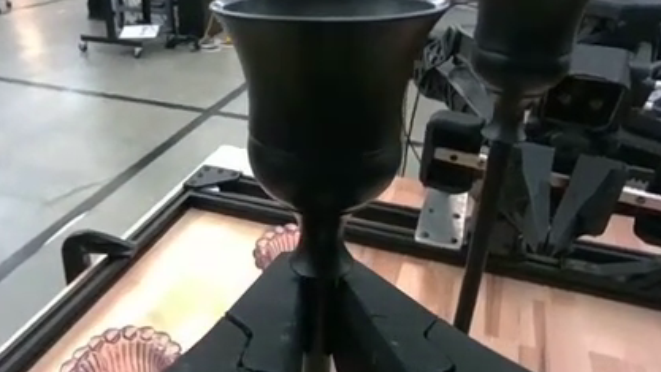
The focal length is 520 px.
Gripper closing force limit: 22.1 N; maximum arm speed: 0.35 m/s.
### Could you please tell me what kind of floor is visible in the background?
It is a smooth grey floor with dark lines running across it.

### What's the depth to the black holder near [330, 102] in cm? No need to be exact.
8 cm

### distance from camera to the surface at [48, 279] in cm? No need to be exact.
141 cm

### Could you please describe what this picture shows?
A robot gripper holds a black, goblet-shaped holder above a wooden work surface, with a second similar black holder, scalloped pink glass dishes and robotic equipment also in view.

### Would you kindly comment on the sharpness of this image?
The image is somewhat soft and low in resolution, though the main shapes are clear.

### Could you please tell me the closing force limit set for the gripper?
The gripper's closing force limit is 22.1 N.

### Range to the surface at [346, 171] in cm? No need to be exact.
9 cm

